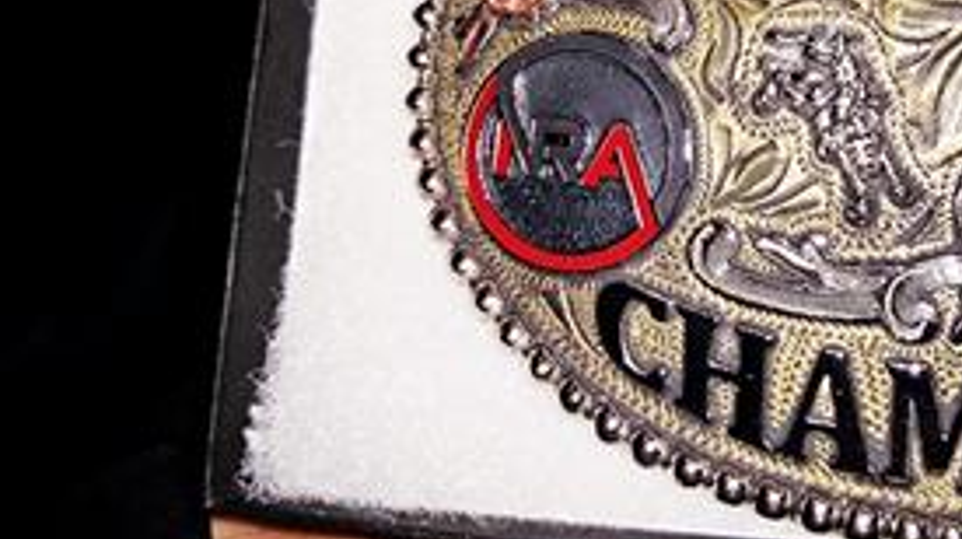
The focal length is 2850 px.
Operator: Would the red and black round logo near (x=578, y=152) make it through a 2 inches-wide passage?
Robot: Yep.
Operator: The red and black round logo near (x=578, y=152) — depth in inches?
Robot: About 10.2 inches.
